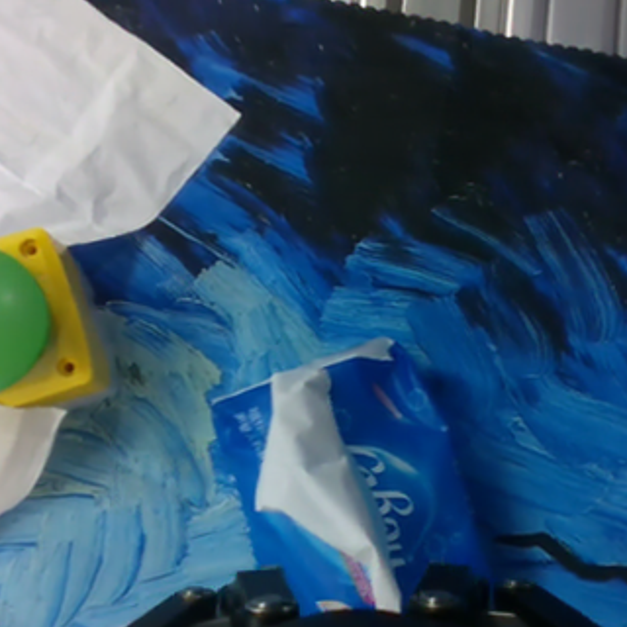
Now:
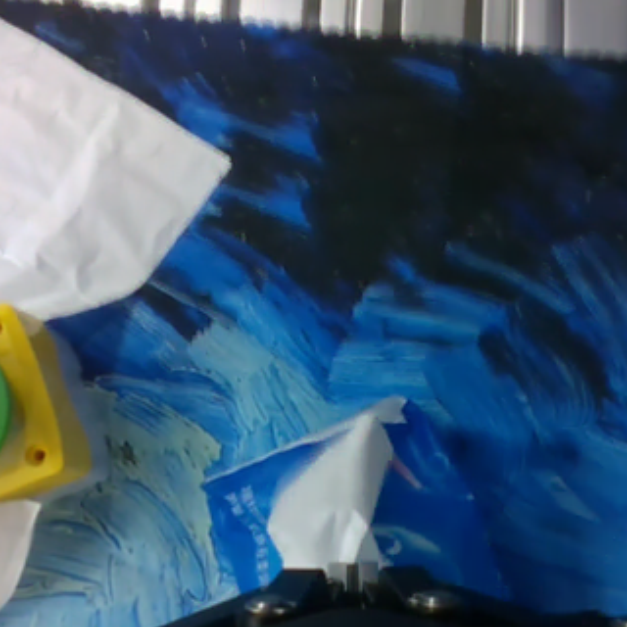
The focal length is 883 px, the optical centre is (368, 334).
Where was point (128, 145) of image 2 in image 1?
[145, 91]
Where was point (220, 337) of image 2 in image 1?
[223, 274]
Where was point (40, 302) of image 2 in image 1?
[59, 229]
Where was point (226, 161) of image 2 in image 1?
[235, 114]
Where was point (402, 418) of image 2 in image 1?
[389, 356]
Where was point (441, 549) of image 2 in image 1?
[418, 472]
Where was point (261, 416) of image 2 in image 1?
[258, 348]
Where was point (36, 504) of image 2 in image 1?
[61, 411]
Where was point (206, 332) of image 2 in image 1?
[211, 268]
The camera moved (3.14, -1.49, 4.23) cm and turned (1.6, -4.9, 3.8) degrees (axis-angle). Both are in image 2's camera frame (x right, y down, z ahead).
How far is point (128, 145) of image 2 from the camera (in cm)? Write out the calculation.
Match in image 1: (145, 91)
Lens distortion: small
With the camera's turn undone = (145, 91) rotated by (-1.6, 4.9, -3.8) degrees = (211, 134)
Shift in x = 211 - 128 = 83 px
Pixels from centre = 211 - 368 = -157 px
Depth = (focal length * move right - pixels from centre * move ahead) / shift = (883 * 3.14 - (-157) * 4.23) / 83 = (2772.62 - (-664.11)) / 83 = 3436.73 / 83 = 41.4 cm
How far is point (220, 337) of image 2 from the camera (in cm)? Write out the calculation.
Match in image 1: (223, 274)
Lens distortion: small
With the camera's turn undone = (223, 274) rotated by (-1.6, 4.9, -3.8) degrees = (297, 306)
Shift in x = 297 - 220 = 77 px
Pixels from centre = 297 - 368 = -71 px
Depth = (focal length * move right - pixels from centre * move ahead) / shift = (883 * 3.14 - (-71) * 4.23) / 77 = (2772.62 - (-300.33)) / 77 = 3072.95 / 77 = 39.9 cm
